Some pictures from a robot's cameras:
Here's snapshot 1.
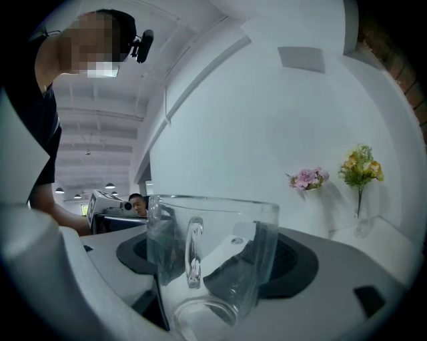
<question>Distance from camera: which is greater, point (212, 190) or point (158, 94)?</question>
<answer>point (158, 94)</answer>
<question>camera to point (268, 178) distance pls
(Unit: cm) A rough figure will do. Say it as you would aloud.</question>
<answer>forty-six centimetres</answer>
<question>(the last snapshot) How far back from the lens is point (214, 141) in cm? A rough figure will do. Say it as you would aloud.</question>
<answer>seventy centimetres</answer>
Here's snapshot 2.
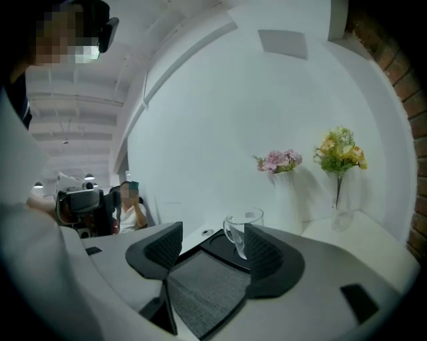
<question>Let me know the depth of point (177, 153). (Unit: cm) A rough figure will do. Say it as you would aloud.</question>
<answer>seventy-one centimetres</answer>
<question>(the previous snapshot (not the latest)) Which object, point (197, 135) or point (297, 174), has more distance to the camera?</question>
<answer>point (197, 135)</answer>
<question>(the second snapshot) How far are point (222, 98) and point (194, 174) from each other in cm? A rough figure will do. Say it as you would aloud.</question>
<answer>forty-eight centimetres</answer>
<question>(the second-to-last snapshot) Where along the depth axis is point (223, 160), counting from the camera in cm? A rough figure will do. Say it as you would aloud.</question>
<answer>sixty-five centimetres</answer>
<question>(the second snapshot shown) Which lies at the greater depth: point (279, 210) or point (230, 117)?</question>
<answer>point (230, 117)</answer>
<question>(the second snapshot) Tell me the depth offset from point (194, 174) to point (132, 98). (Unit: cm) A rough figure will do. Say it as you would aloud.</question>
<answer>seventy-two centimetres</answer>
